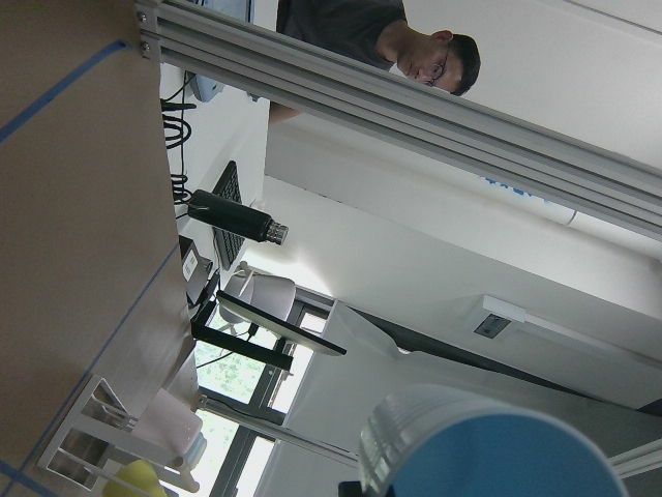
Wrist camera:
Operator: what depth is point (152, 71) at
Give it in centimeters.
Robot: About 54.6 centimeters
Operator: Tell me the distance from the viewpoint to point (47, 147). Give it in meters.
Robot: About 0.429 meters
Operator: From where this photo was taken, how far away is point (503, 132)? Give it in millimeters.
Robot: About 452 millimeters
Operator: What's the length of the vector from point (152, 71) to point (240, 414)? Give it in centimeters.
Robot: About 111.1 centimeters
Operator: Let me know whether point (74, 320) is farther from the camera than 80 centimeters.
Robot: No
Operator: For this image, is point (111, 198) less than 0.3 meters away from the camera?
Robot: No
